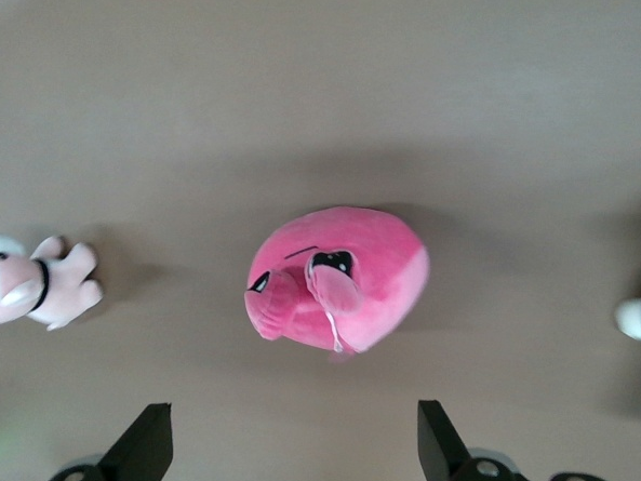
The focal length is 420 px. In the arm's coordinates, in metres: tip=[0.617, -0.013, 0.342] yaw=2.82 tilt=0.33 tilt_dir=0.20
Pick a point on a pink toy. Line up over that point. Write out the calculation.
Pink toy: pixel (335, 279)
Going straight down, the gripper lands at: (377, 260)
Gap right in the picture: about -0.022 m
Gap up in the picture: about 0.000 m
Picture right, in the arm's axes = (cos(yaw), sin(yaw)) = (cos(2.82), sin(2.82)) = (-0.949, 0.316)
Picture up, in the arm's axes = (-sin(yaw), cos(yaw)) = (-0.316, -0.949)
Move = gap right * picture right + gap up * picture up = -0.022 * (-0.949, 0.316) + 0.000 * (-0.316, -0.949) = (0.021, -0.007) m
Target = tip + move = (0.617, -0.013) + (0.021, -0.007) = (0.638, -0.020) m
Length of the move = sqrt(0.021^2 + (-0.007)^2) = 0.022 m
Already lined up (within 0.02 m)? 0.022 >= 0.02, so no
